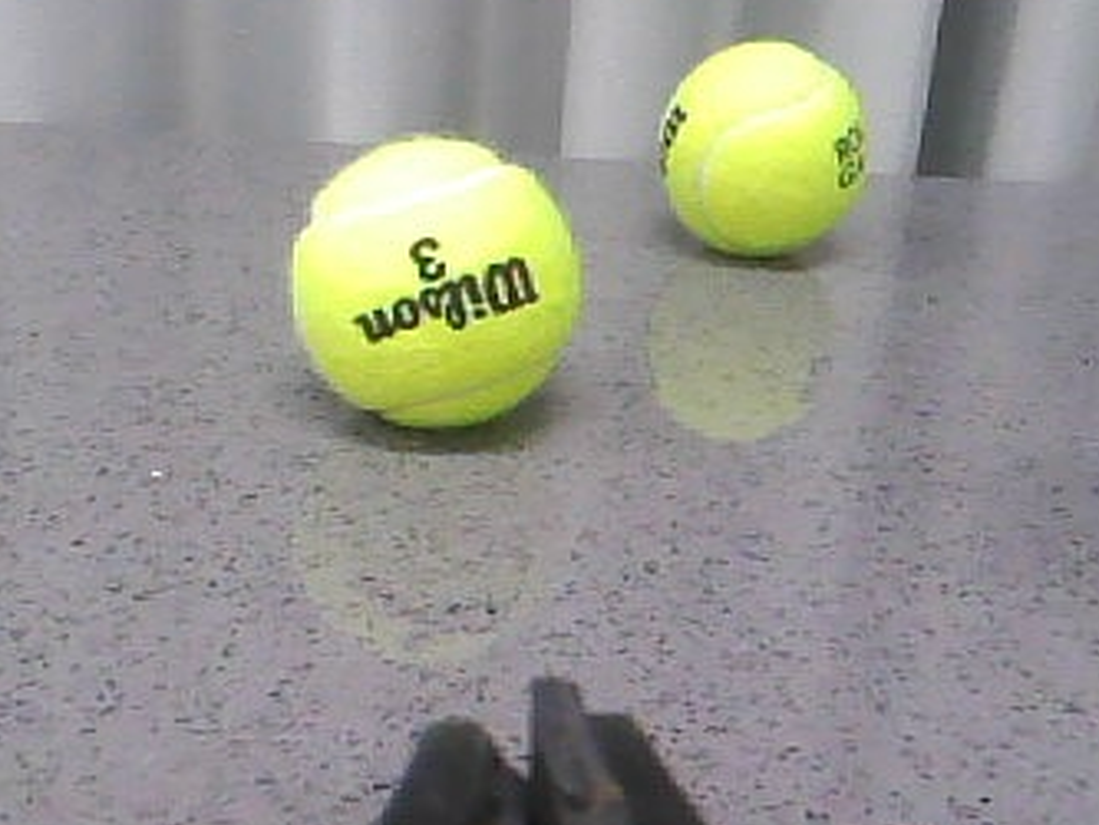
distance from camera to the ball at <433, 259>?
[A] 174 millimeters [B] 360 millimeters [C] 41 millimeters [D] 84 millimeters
[B] 360 millimeters
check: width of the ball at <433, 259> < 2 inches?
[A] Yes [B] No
[B] No
